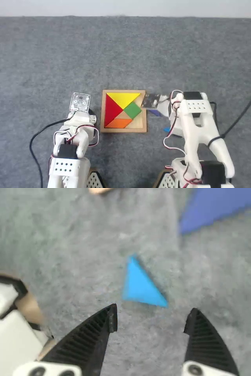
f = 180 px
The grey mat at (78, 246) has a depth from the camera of 13.4 cm.
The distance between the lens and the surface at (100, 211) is 12.1 cm.
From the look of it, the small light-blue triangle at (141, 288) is 13.8 cm from the camera.
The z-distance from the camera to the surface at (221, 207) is 10.6 cm.
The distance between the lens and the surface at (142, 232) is 12.5 cm.
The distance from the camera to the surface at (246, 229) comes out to 11.8 cm.
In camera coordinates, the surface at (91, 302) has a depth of 15.8 cm.
